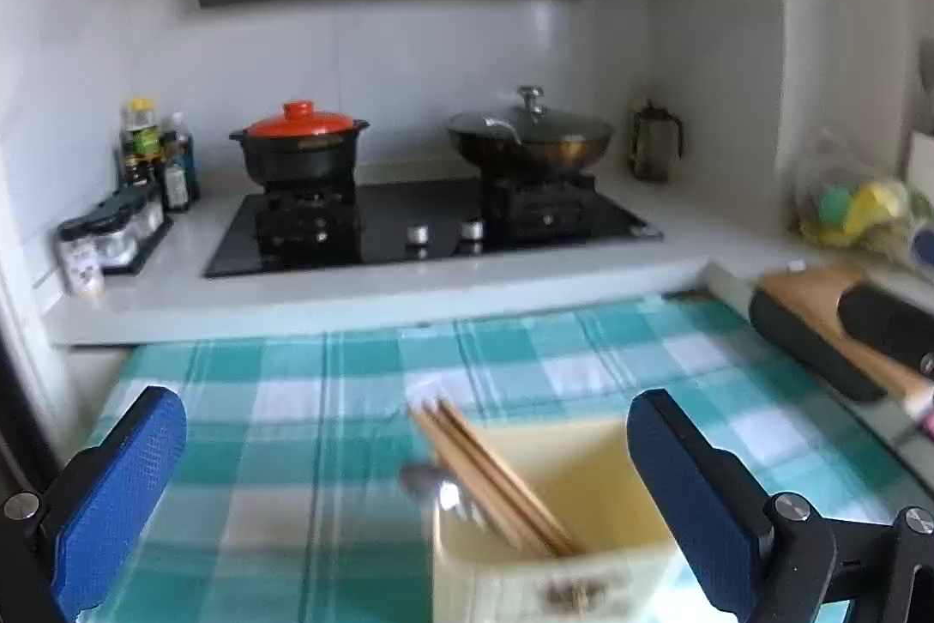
### Looking at this image, is the red-lidded pot seen at (x=301, y=146) narrow enough for a gripper whose fingers open to 3.7 inches?
1) Yes
2) No
2

### In camera-relative terms, what left/right, up/down and forward/back movement carries the wok seen at (x=528, y=142) to the position of the red-lidded pot seen at (x=301, y=146)?
1) left 14.6 inches, down 0.2 inches and forward 0.8 inches
2) right 14.6 inches, down 0.2 inches and forward 0.8 inches
1

### With the red-lidded pot seen at (x=301, y=146) as the destination, does the metal spoon seen at (x=434, y=489) travel closer to the camera or farther from the camera?
1) closer
2) farther
2

### quick one: does the red-lidded pot seen at (x=301, y=146) move right or left to get to the cream rectangular holder seen at (x=493, y=595)?
1) right
2) left
1

### Suppose the wok seen at (x=528, y=142) doesn't move. Would the cream rectangular holder seen at (x=493, y=595) have to travel farther from the camera or closer to the camera to reach it?
1) farther
2) closer
1

### If the robot picked up the metal spoon seen at (x=434, y=489), which way would it have to carry it in the image to reach the cream rectangular holder seen at (x=493, y=595), down or up?
1) up
2) down
2

